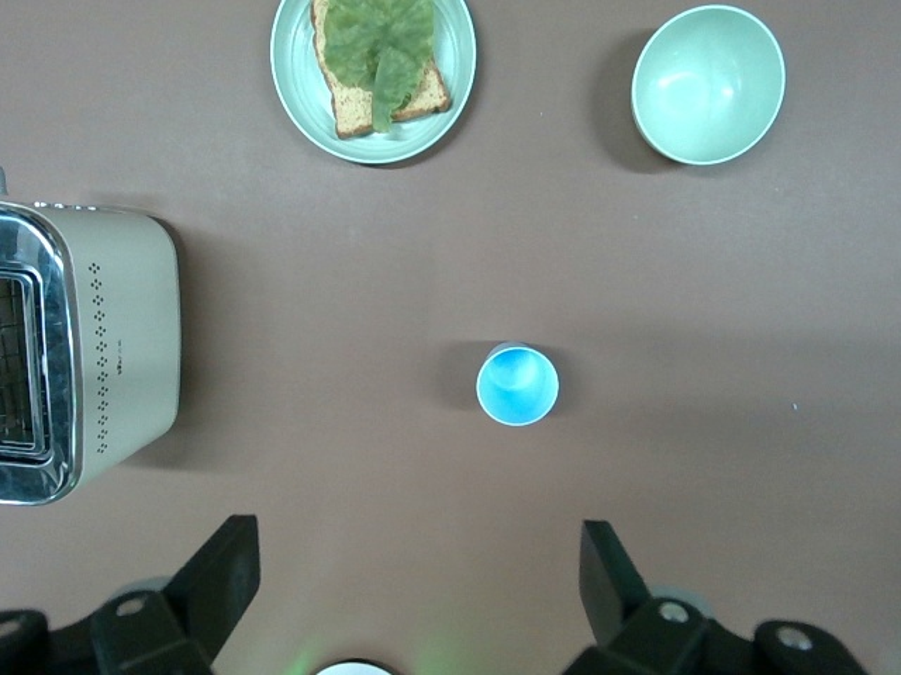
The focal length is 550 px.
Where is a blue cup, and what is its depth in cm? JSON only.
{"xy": [517, 386], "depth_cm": 58.8}
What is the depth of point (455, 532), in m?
0.638
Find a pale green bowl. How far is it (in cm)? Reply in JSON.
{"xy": [708, 80], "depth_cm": 52.6}
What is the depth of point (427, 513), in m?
0.635
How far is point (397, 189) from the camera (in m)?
0.566
